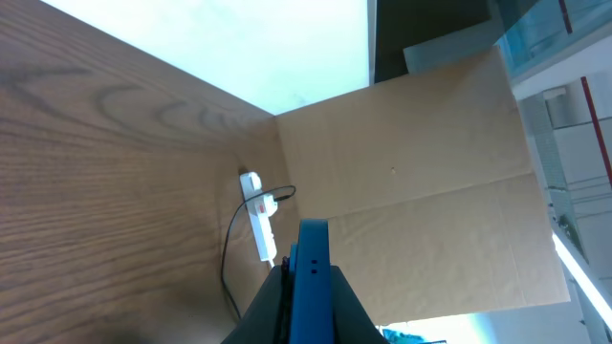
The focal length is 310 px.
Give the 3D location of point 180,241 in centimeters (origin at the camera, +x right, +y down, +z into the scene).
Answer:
(-18.9, 10.2, 45.7)

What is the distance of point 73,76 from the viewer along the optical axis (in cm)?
34.6

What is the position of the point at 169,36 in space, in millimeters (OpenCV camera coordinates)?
(-208, -203, 461)

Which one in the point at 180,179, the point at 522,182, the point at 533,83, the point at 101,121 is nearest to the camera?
the point at 101,121

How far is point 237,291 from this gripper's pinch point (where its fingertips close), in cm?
53.8

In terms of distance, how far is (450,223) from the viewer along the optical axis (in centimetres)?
99.5

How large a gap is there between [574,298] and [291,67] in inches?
145.36

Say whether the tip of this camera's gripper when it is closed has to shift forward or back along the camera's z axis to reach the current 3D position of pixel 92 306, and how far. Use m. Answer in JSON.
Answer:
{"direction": "forward", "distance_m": 0.206}

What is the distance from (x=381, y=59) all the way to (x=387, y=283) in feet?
2.457

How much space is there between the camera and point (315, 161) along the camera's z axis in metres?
1.096

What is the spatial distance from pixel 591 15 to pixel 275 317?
3.178 metres

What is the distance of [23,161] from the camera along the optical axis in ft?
0.897

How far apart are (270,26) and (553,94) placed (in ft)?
10.231

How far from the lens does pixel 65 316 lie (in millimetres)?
276

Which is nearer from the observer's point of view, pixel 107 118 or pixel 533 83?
pixel 107 118

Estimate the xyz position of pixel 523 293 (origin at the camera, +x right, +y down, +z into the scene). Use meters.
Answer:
(0.659, 0.373, 0.942)

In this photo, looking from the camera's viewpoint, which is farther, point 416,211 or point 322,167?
point 322,167

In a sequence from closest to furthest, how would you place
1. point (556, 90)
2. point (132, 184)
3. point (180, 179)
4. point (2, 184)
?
point (2, 184) < point (132, 184) < point (180, 179) < point (556, 90)

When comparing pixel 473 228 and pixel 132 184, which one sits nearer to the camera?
pixel 132 184

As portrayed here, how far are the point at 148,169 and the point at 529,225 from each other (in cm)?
104.2

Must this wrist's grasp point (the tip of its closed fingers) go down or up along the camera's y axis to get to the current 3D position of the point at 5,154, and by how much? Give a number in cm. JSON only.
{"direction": "up", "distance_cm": 4.9}

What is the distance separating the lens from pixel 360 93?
1.053 metres

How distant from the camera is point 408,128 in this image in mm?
1017

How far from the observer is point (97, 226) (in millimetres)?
329

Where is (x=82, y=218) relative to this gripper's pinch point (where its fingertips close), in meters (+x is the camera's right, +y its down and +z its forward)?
(-0.231, 0.013, 0.220)

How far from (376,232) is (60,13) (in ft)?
3.113

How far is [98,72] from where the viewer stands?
383 mm
